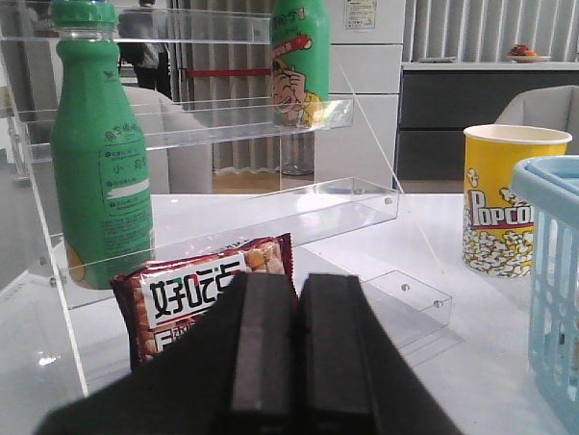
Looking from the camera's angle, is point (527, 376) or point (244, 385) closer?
point (244, 385)

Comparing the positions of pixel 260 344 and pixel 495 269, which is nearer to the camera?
pixel 260 344

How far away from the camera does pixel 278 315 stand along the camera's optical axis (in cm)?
9.4

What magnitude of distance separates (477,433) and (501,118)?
1.520 meters

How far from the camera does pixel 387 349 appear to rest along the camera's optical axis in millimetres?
85

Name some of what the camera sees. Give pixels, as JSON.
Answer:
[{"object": "snack packet", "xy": [205, 298]}]

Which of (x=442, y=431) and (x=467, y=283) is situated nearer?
(x=442, y=431)

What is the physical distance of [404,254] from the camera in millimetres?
675

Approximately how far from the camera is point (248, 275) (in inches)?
4.30

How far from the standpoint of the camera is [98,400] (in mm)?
65

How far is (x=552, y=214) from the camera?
1.020 feet

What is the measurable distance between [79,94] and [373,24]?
10.445 feet

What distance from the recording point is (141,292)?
1.070 feet

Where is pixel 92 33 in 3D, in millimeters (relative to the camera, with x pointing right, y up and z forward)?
(-132, 123, 316)

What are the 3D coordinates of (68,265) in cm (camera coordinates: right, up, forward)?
(-16.8, -3.6, 36.6)

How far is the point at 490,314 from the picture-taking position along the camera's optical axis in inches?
20.54

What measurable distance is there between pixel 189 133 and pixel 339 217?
16.8 centimetres

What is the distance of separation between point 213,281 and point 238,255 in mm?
28
